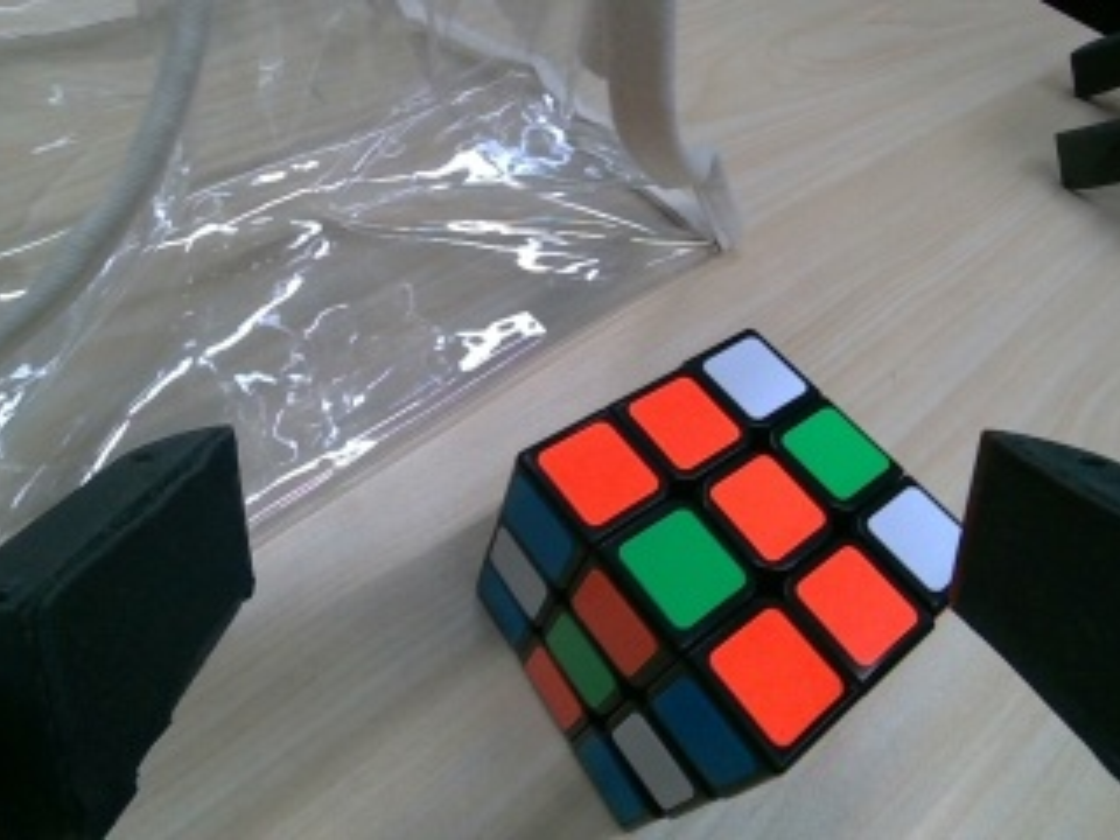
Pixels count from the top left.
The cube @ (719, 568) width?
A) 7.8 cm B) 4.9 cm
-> A)
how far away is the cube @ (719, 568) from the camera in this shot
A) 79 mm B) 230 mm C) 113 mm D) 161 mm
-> C)
